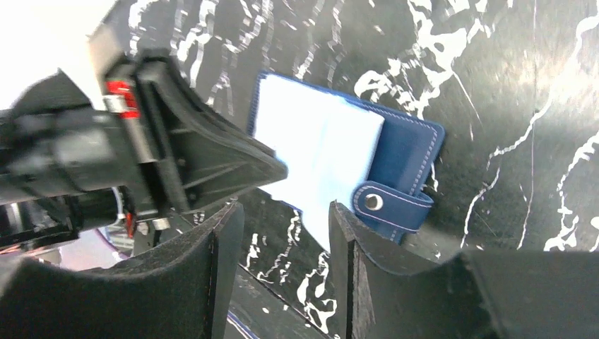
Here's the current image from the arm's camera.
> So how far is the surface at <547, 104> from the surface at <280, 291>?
24.7 cm
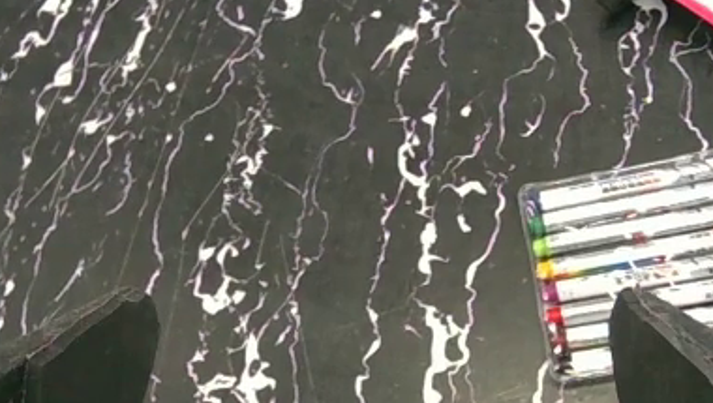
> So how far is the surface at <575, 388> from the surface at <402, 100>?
19.0 cm
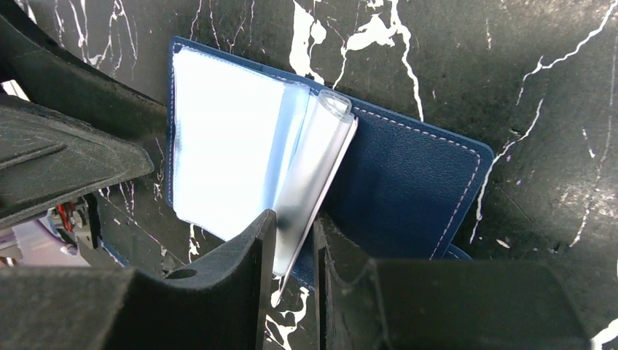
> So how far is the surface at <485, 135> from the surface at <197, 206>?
14.7 cm
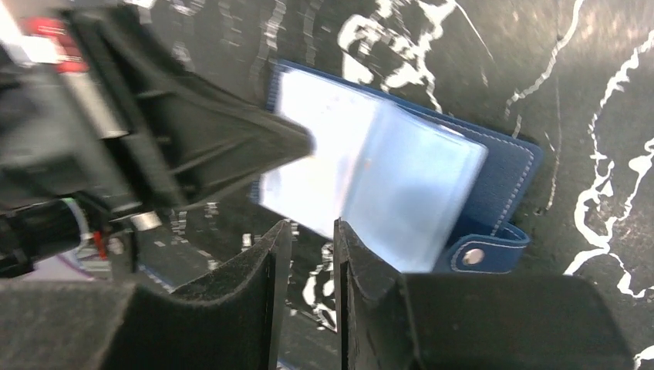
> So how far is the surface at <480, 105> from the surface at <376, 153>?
5.9 cm
